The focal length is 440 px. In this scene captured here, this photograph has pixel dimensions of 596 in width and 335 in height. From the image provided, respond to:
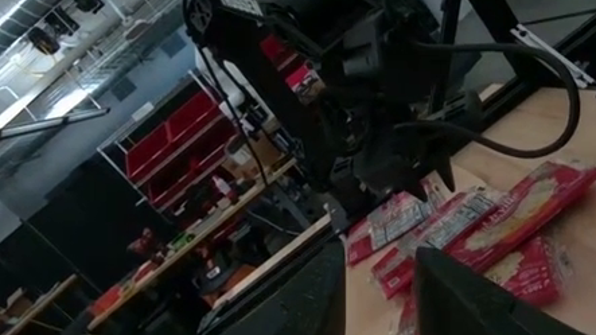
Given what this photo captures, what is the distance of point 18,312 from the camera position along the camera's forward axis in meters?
3.612

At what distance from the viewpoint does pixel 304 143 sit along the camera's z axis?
0.682 metres

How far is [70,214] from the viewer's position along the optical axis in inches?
169.94

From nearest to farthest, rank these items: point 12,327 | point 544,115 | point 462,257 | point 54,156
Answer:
point 462,257
point 544,115
point 12,327
point 54,156

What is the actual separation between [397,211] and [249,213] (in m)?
2.668

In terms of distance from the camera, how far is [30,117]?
4.880m

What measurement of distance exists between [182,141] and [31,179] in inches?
92.35

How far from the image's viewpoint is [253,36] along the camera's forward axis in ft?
1.999

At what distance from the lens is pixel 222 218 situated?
2927mm

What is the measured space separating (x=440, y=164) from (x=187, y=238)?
279.7cm

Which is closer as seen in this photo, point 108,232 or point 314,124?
point 314,124

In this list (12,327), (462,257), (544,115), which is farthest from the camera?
(12,327)

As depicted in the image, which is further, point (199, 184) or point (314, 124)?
point (199, 184)

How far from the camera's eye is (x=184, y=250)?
2854mm

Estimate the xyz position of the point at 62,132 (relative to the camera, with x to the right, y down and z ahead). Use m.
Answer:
(-2.504, -0.366, 4.990)

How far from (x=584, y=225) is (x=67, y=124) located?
5.385 meters

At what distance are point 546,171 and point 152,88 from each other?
501.7cm

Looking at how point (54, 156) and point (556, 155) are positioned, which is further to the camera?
point (54, 156)

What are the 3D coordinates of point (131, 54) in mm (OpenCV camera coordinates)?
(-1775, -1211, 4982)

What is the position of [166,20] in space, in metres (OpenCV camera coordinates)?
(-1.372, -1.545, 4.867)

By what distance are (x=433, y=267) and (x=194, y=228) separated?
3225 millimetres

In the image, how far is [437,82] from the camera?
1.221 ft

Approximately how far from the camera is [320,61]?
41.6cm
